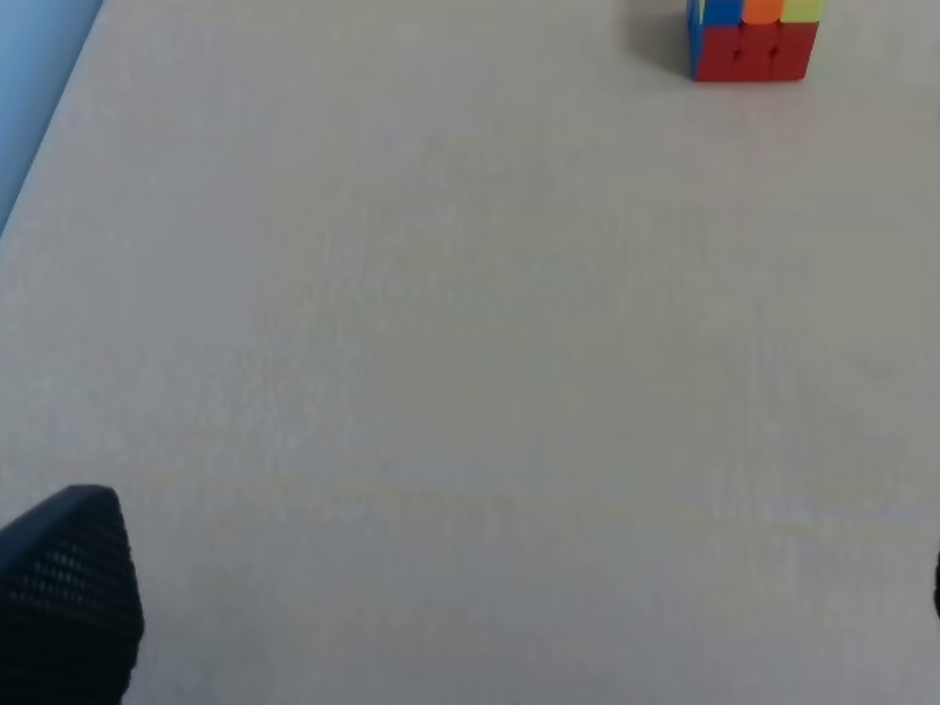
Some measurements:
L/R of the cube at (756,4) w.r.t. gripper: Right.
